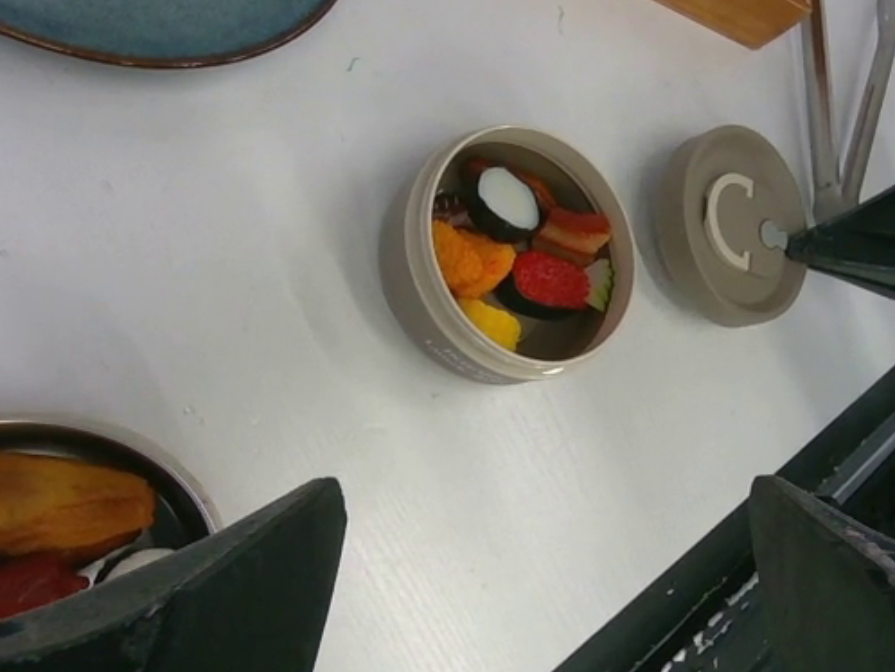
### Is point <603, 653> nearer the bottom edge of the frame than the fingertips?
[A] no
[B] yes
[B]

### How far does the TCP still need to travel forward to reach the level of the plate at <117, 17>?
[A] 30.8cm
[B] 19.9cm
[B]

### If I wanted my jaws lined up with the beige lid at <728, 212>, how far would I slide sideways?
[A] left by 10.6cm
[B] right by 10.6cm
[B]

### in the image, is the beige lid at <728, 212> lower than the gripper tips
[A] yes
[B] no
[B]

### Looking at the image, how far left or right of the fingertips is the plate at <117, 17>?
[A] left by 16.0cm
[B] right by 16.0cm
[A]

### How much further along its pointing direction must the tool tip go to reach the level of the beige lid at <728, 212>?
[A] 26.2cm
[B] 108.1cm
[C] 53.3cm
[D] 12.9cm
[A]

